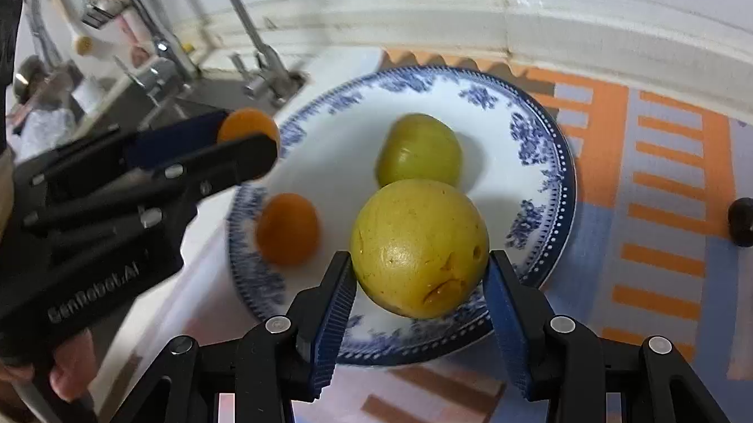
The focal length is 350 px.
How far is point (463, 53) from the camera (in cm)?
28.5
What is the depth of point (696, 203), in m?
0.154
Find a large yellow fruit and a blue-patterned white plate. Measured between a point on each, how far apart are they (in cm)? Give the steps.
Large yellow fruit: at (418, 246), depth ~ 10.1 cm
Blue-patterned white plate: at (518, 176), depth ~ 19.0 cm
Gap across the image ~ 5.9 cm
Depth gap = 19.0 - 10.1 = 8.9 cm
Total distance = sqrt(gap across the image**2 + depth gap**2) = sqrt(5.9**2 + 8.9**2) = 10.7 cm
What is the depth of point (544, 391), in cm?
6.4
